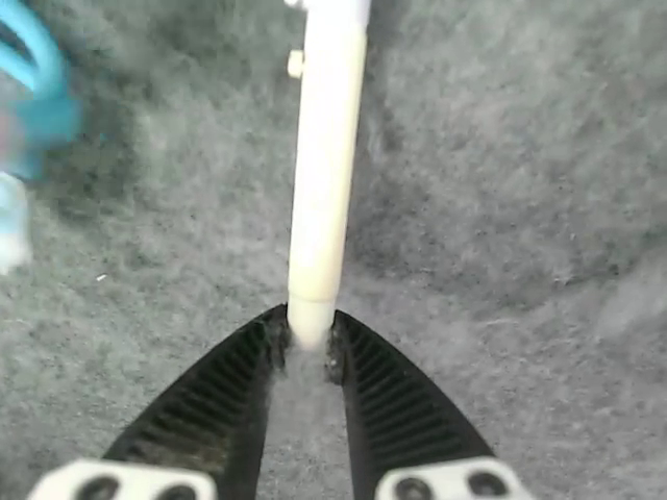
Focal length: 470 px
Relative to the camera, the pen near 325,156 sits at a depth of four inches.
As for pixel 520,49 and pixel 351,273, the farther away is pixel 351,273.
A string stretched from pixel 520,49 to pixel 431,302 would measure three inches.
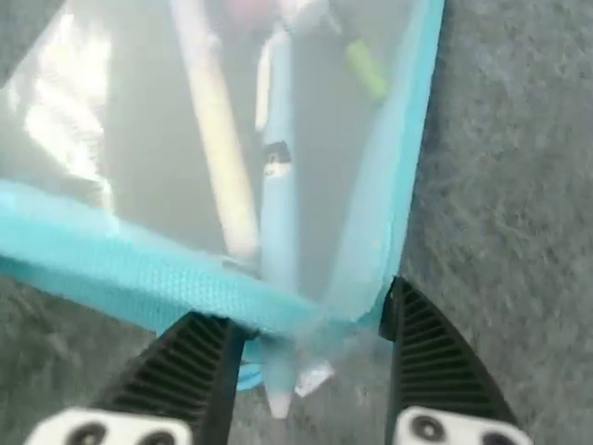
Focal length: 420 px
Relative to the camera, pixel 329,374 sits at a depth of eight inches.
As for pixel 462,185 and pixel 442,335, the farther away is pixel 462,185.
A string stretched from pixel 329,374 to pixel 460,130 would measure five inches.
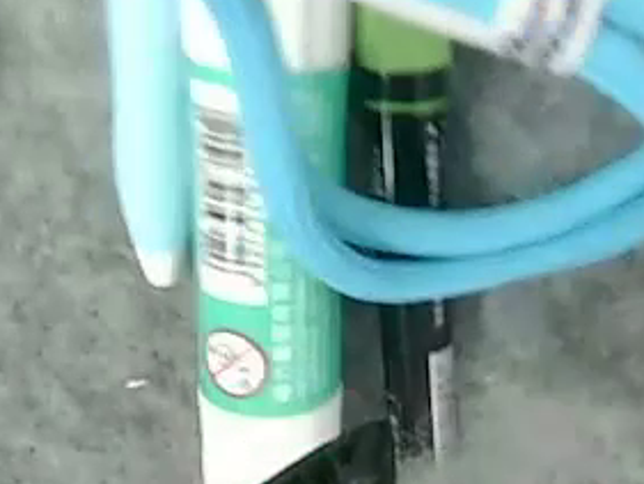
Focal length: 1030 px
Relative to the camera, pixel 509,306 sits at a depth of six inches.
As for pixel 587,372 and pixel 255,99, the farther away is pixel 587,372.
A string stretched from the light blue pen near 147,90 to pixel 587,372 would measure three inches.
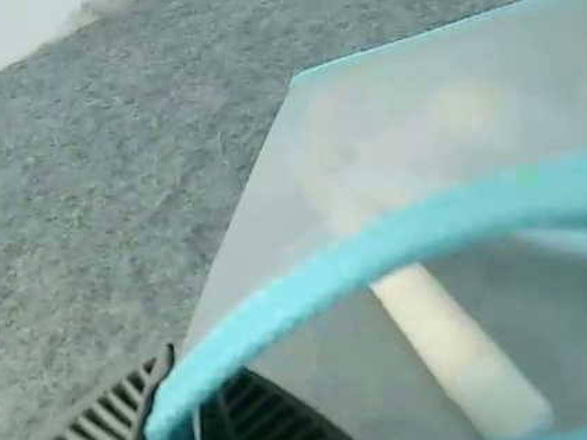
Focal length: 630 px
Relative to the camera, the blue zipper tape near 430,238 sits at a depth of three inches.
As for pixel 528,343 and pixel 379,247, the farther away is pixel 528,343.
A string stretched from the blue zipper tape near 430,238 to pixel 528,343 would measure four inches.
